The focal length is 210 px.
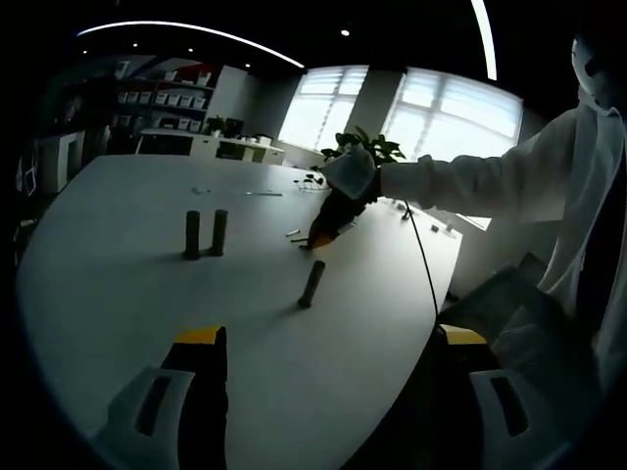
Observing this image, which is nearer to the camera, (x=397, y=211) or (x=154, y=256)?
(x=154, y=256)

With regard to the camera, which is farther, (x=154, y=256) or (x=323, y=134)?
(x=323, y=134)

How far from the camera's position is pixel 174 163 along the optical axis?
2.075 ft

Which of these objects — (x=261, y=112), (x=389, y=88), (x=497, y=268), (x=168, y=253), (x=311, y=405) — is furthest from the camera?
(x=261, y=112)

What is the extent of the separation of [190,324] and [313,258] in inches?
9.63

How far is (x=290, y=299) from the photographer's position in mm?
256

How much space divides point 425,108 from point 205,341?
3078mm

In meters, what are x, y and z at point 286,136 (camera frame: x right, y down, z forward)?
(-0.834, -2.161, 3.926)

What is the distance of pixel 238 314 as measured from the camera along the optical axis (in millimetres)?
202

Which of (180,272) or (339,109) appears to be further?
(339,109)

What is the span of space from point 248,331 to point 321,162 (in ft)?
11.460

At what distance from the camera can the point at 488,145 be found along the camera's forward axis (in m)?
1.720

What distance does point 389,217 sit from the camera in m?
0.965

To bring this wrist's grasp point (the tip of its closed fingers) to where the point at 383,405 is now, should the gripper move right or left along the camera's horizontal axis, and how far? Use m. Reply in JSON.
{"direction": "right", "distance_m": 0.053}

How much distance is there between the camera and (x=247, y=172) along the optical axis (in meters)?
0.822

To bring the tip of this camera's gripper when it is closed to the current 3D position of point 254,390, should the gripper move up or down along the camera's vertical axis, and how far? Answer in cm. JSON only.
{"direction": "down", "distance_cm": 6.8}

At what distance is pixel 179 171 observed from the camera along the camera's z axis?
559 millimetres

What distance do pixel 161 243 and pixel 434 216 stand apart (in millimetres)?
2552

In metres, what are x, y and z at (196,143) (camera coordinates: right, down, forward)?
(-1.769, -1.309, 2.202)

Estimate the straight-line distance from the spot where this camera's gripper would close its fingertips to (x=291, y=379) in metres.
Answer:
0.087

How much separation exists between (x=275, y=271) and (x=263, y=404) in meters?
0.197

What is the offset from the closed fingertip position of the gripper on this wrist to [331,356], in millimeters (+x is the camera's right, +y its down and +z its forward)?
(2, 66, 80)

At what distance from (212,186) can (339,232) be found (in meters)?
0.423

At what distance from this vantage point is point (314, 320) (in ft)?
0.780

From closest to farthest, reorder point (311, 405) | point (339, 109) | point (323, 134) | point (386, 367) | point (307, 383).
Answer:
point (311, 405), point (307, 383), point (386, 367), point (339, 109), point (323, 134)

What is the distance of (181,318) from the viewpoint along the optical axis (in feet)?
0.532

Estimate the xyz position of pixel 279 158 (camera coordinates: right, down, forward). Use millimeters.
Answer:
(-791, -1381, 3273)
